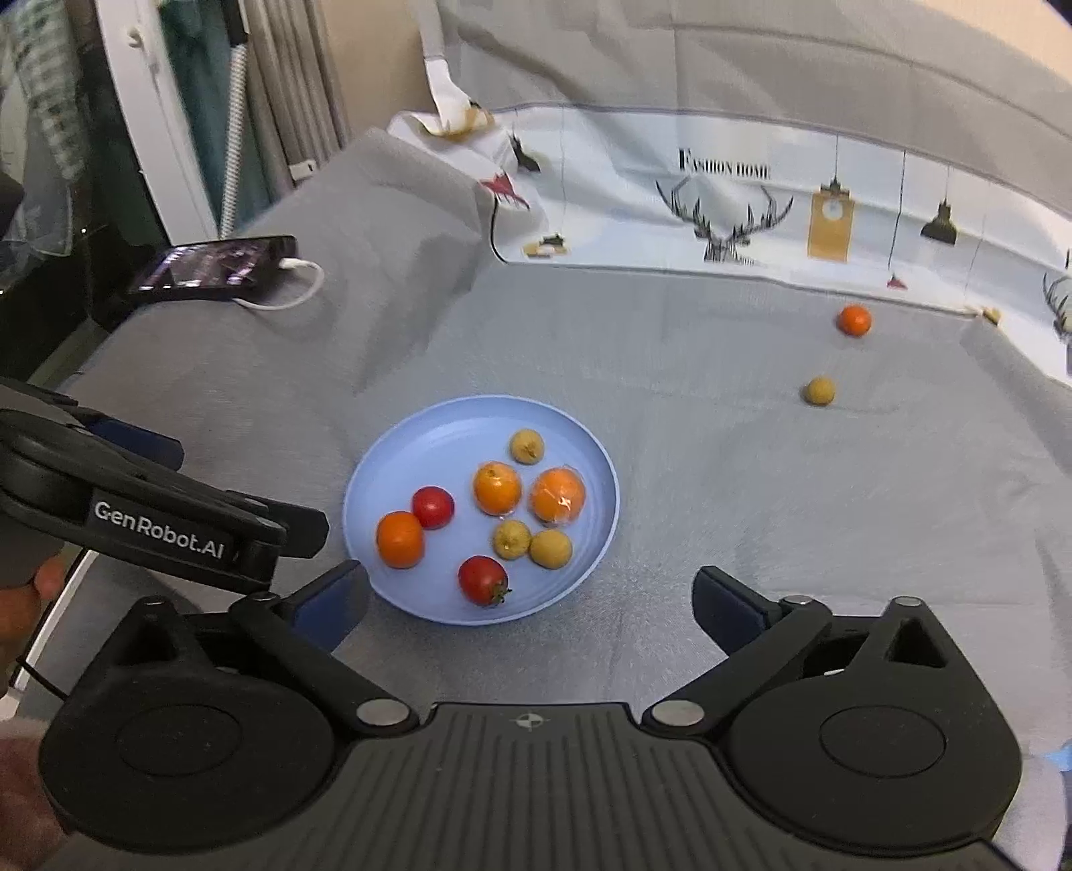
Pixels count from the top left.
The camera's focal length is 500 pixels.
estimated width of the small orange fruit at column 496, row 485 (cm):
3.4
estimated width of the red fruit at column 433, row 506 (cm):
3.1
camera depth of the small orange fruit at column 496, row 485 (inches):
13.7
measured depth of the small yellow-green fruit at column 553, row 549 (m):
0.325
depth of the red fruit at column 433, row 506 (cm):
34.9
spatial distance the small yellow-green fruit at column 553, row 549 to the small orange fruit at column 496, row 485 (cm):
6.0
